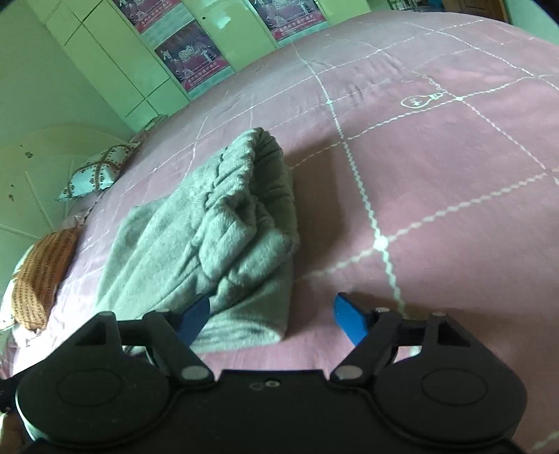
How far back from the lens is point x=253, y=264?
6.9 inches
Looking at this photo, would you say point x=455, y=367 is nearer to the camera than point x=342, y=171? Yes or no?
yes
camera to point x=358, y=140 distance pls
9.9 inches
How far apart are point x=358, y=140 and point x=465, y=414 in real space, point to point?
10.3 inches
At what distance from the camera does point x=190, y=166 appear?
19.5 inches
